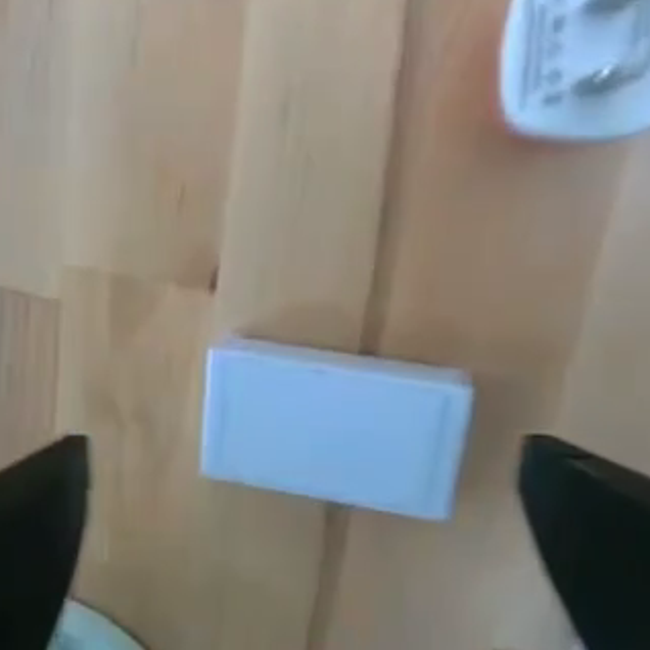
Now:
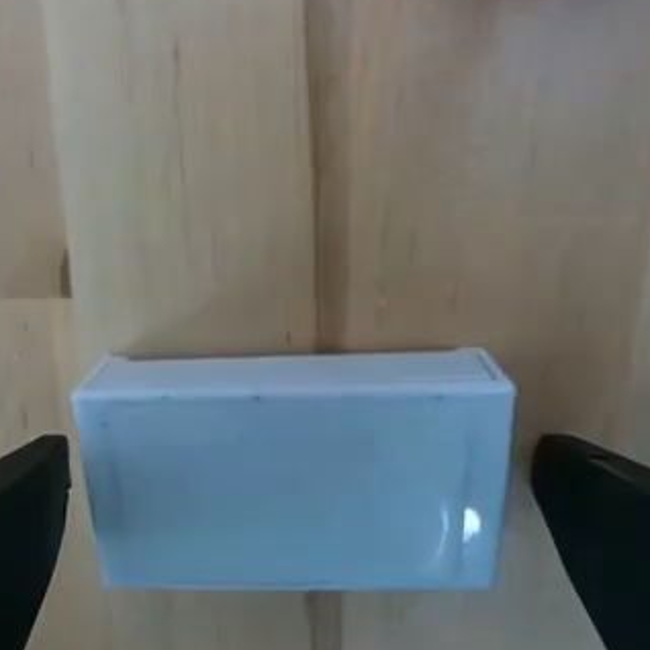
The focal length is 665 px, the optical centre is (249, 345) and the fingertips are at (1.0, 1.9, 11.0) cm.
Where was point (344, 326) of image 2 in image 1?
[380, 339]
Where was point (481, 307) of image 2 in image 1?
[465, 342]
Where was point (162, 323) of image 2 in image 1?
[268, 319]
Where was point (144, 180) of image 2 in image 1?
[273, 231]
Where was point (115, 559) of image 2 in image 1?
[212, 458]
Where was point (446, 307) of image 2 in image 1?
[445, 338]
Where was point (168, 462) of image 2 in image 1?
[259, 398]
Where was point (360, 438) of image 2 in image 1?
[374, 411]
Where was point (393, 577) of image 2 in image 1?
[379, 502]
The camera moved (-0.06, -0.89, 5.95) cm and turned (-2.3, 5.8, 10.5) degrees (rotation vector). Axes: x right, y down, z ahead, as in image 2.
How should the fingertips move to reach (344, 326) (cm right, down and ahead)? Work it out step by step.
In image 1: (380, 339)
Lens distortion: small
With the camera's turn undone = (380, 339) rotated by (2.3, -5.8, -10.5) degrees = (306, 295)
Parallax in x = 306 − 344 = -38 px
Pixels from centre = 306 − 249 = 57 px
Depth = (focal length × move right − pixels from centre × move ahead) ÷ parallax = (665 × (-0.06) − 57 × 5.95) ÷ (-38) = (-39.9 − 339.15) ÷ (-38) = -379.05 ÷ (-38) = 10.0 cm
Right of the camera = (x − centre x) × depth ÷ focal length = (344 − 249) × 10.0 ÷ 665 = 1.4 cm
Down from the camera = (y − centre y) × depth ÷ focal length = (326 − 345) × 10.0 ÷ 665 = -0.3 cm
From the fingertips = (right, down, depth) − fingertips = (1.4, -0.3, 10.0) − (1.0, 1.9, 11.0) = (0.4, -2.2, -1.0) cm
Would closing now pinch that exact spot? no
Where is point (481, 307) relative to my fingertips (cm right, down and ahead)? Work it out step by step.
In image 1: (465, 342)
Lens distortion: small
With the camera's turn undone = (465, 342) rotated by (2.3, -5.8, -10.5) degrees = (387, 284)
Parallax in x = 387 − 481 = -94 px
Pixels from centre = 387 − 249 = 138 px
Depth = (focal length × move right − pixels from centre × move ahead) ÷ parallax = (665 × (-0.06) − 138 × 5.95) ÷ (-94) = (-39.9 − 821.1) ÷ (-94) = -861 ÷ (-94) = 9.2 cm
Right of the camera = (x − centre x) × depth ÷ focal length = (481 − 249) × 9.2 ÷ 665 = 3.2 cm
Down from the camera = (y − centre y) × depth ÷ focal length = (307 − 345) × 9.2 ÷ 665 = -0.5 cm
From the fingertips = (right, down, depth) − fingertips = (3.2, -0.5, 9.2) − (1.0, 1.9, 11.0) = (2.2, -2.4, -1.8) cm
Would closing now pinch that exact spot? no
